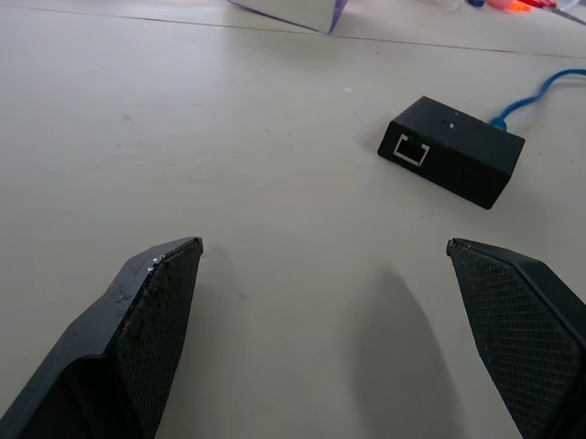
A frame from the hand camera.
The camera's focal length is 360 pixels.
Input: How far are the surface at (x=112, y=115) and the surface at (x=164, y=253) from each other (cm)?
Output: They're about 9.7 centimetres apart.
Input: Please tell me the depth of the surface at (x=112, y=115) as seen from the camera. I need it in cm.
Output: Roughly 15.0 centimetres.
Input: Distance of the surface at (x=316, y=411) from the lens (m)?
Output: It's 0.084 metres away.
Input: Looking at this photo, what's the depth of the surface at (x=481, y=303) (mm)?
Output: It's 83 millimetres away.
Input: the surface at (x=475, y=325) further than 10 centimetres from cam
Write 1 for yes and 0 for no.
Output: 0
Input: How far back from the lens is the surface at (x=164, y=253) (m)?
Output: Looks like 0.083 metres.
